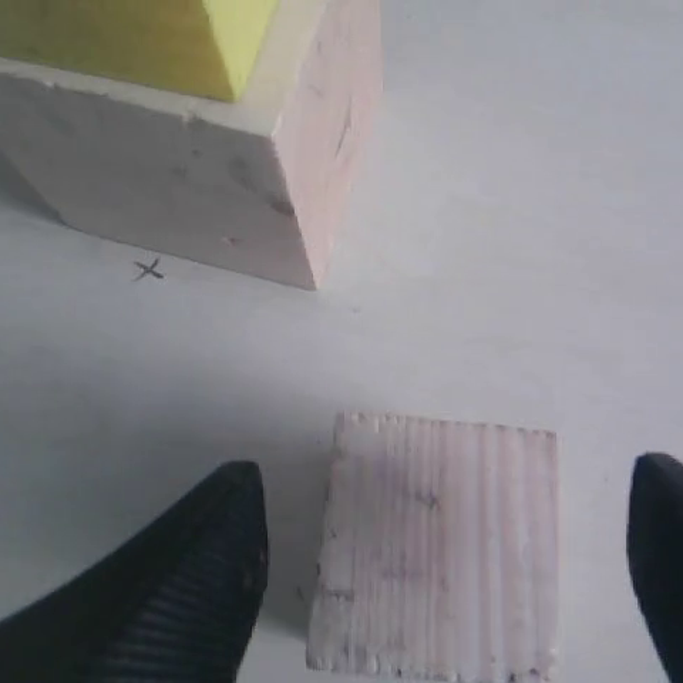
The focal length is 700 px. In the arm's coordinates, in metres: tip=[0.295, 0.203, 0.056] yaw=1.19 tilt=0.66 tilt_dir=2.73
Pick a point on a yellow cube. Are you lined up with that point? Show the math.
Yellow cube: at (182, 46)
Spot straight below the gripper: (440, 516)
Offset right in the image ≈ -0.051 m
Offset up in the image ≈ 0.083 m
Image right, in the arm's axes = (cos(yaw), sin(yaw)) = (cos(1.19), sin(1.19)) = (0.372, 0.928)
Image up, in the arm's axes = (-sin(yaw), cos(yaw)) = (-0.928, 0.372)
Move = offset right · image right + offset up · image up = -0.051 · (0.372, 0.928) + 0.083 · (-0.928, 0.372) = (-0.096, -0.016) m
Target = tip + move = (0.295, 0.203) + (-0.096, -0.016) = (0.199, 0.187) m
Length of the move = √((-0.096)² + (-0.016)²) = 0.097 m
Lined up (within 0.02 m)? 0.097 ≥ 0.02, so no
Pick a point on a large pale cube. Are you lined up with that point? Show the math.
Large pale cube: at (236, 185)
Spot straight below the gripper: (440, 516)
Offset right in the image ≈ -0.049 m
Offset up in the image ≈ 0.074 m
Image right, in the arm's axes = (cos(yaw), sin(yaw)) = (cos(1.19), sin(1.19)) = (0.372, 0.928)
Image up, in the arm's axes = (-sin(yaw), cos(yaw)) = (-0.928, 0.372)
Move = offset right · image right + offset up · image up = -0.049 · (0.372, 0.928) + 0.074 · (-0.928, 0.372) = (-0.087, -0.018) m
Target = tip + move = (0.295, 0.203) + (-0.087, -0.018) = (0.208, 0.185) m
Length of the move = √((-0.087)² + (-0.018)²) = 0.089 m
Lined up (within 0.02 m)? 0.089 ≥ 0.02, so no
